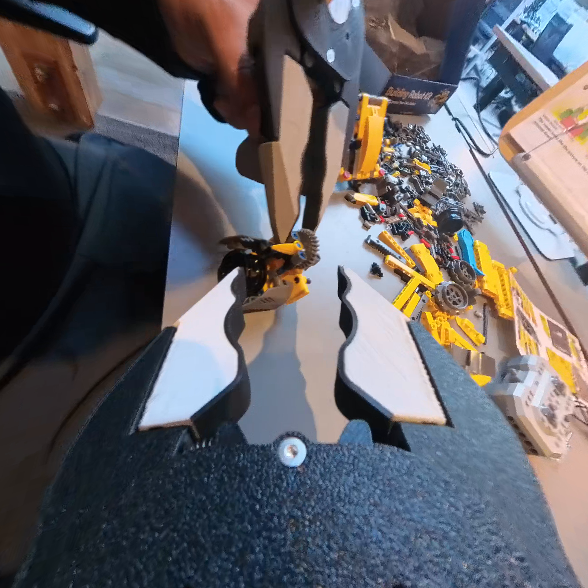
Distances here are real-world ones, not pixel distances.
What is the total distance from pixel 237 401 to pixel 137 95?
62.24 inches

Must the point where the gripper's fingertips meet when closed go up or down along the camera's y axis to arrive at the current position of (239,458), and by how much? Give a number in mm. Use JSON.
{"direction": "down", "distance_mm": 48}

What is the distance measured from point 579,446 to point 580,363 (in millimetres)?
145

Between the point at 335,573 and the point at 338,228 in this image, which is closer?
the point at 335,573

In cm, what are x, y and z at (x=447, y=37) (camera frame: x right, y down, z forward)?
(24.3, -40.8, 39.2)

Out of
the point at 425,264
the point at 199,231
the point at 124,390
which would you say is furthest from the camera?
the point at 425,264

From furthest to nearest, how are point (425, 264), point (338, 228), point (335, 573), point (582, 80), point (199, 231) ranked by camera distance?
point (582, 80), point (425, 264), point (338, 228), point (199, 231), point (335, 573)

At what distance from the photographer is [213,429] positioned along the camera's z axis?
0.066 metres

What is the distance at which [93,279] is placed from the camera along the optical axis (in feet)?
0.783

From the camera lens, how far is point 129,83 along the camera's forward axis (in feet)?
3.736

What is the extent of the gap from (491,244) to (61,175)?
0.587m

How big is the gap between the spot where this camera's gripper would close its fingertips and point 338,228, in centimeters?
14.4

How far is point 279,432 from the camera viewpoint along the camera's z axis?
0.544ft

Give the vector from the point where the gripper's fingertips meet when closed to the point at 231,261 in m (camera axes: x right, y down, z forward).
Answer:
(-0.045, -0.010, 0.029)

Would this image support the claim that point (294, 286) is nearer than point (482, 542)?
No

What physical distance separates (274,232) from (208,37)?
11.3 centimetres

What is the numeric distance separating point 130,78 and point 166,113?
0.779 ft

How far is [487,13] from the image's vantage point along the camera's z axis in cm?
326.5

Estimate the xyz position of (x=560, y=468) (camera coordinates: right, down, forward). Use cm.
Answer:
(28.2, 18.4, 26.1)

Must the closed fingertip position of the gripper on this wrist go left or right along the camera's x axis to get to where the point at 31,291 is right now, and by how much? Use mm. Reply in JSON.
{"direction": "left", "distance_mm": 195}

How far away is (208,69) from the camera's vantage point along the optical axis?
0.584ft

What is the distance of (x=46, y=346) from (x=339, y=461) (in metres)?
0.254

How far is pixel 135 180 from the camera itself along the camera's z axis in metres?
0.308

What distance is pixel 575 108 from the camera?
0.401m

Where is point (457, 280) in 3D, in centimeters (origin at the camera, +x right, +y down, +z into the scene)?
(20.8, -1.7, 31.4)

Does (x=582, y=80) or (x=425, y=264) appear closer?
(x=425, y=264)

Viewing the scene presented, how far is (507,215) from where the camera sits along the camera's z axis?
1.628 ft
